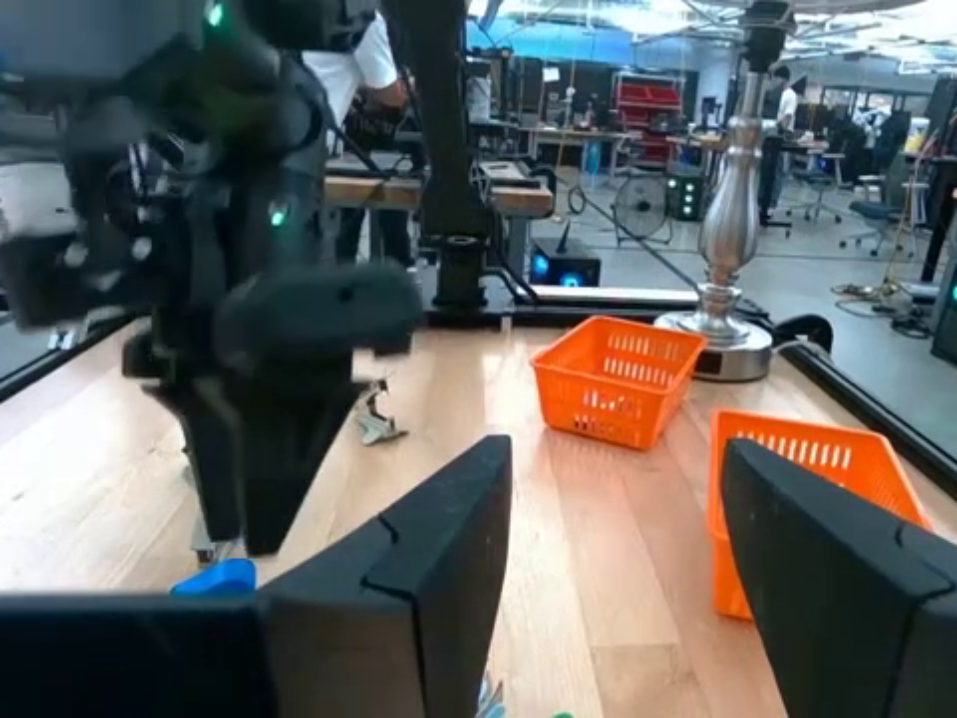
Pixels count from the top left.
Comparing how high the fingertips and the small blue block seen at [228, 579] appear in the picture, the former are higher.
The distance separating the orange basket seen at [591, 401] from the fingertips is 39.1 centimeters.
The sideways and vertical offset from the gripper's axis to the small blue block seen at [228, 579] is 17.1 centimeters left and 15.2 centimeters down.
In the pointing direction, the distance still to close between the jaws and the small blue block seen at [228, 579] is 15.5 centimeters.
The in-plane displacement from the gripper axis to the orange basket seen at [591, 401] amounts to 1.0 centimeters right and 15.2 centimeters down.
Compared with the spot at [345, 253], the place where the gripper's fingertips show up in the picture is lower.
